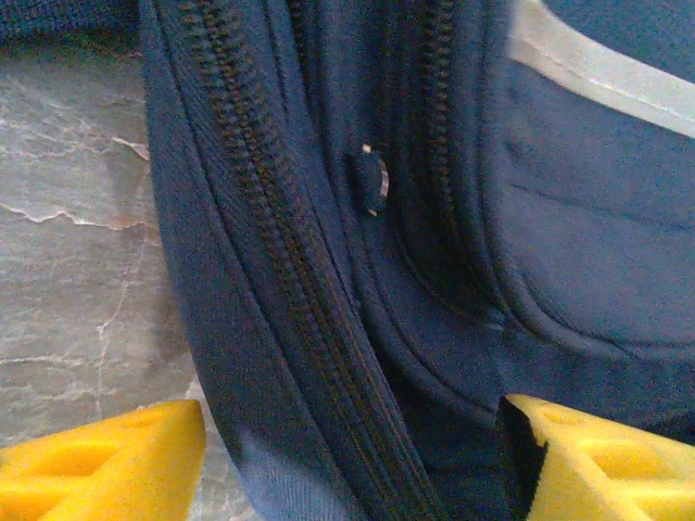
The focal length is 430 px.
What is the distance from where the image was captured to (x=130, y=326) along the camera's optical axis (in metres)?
0.103

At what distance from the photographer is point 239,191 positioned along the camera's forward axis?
0.076 meters

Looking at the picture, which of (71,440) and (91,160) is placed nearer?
(71,440)

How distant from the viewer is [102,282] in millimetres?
100

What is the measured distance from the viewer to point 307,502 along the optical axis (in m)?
0.092

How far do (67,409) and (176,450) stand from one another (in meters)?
0.032

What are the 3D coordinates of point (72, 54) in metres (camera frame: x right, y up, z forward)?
(-0.063, 0.049, 0.099)

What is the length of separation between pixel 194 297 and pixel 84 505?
0.123 feet

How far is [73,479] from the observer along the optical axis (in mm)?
62

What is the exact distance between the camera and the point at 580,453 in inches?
2.59

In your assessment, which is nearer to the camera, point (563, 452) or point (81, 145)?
point (563, 452)

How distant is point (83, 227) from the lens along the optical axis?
99 millimetres

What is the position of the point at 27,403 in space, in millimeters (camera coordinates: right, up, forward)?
(-68, -31, 92)

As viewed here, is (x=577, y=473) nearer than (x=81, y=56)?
Yes

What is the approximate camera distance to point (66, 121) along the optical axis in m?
0.098

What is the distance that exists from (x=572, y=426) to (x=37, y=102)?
12.9 cm

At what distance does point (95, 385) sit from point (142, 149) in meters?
0.058
